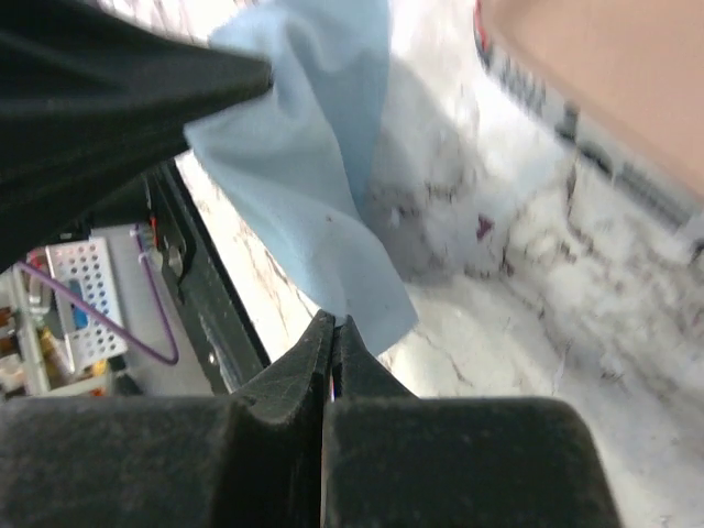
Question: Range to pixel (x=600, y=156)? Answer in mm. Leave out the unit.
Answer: 82

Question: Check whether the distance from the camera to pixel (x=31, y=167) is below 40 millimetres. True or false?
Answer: false

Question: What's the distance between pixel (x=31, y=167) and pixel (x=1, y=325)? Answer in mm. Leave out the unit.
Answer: 2298

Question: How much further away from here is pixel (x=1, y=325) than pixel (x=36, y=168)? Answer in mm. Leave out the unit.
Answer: 1751

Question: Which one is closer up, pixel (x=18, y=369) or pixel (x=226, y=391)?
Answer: pixel (x=226, y=391)

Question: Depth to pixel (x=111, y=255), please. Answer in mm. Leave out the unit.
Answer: 687

